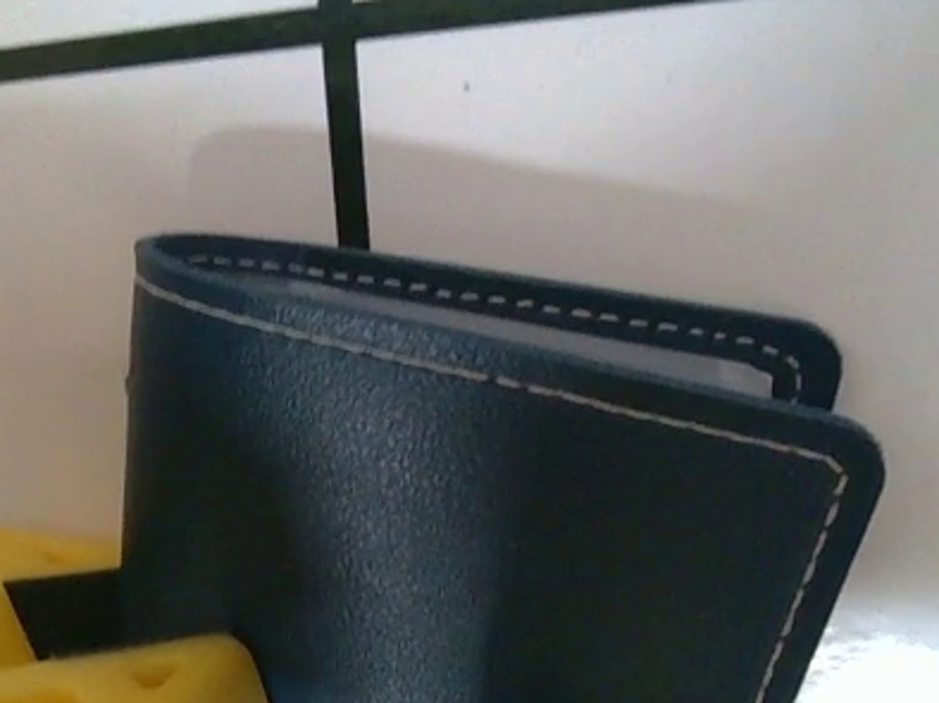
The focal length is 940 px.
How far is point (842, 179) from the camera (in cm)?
8.9
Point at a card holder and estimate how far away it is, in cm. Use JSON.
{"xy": [482, 504], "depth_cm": 9.2}
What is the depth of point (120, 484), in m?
0.130
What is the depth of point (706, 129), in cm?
9.1
